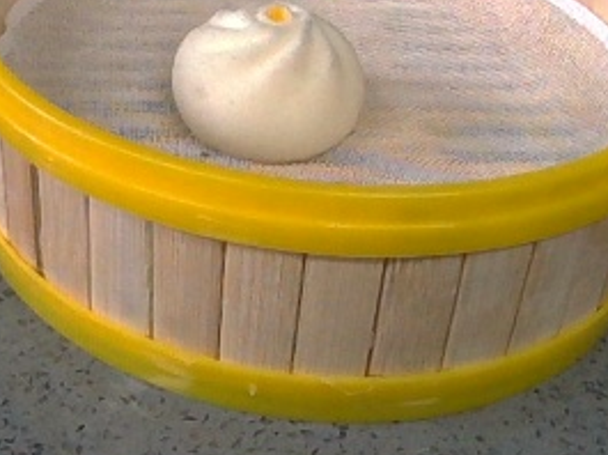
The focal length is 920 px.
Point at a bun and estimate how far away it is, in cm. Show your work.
Pixel: (271, 79)
Opposite edges: (172, 97), (361, 73)
Size in the image = √((361 − 172)² + (97 − 73)²) = 191 px
Physical size ≈ 5.7 cm
Distance from the camera = focal length × physical size ÷ size in the image = 920 × 5.7 ÷ 191 = 27.5 cm
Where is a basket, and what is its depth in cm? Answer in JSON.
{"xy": [150, 256], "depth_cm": 20.9}
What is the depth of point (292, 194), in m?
0.191
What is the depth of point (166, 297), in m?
0.212
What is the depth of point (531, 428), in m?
0.223
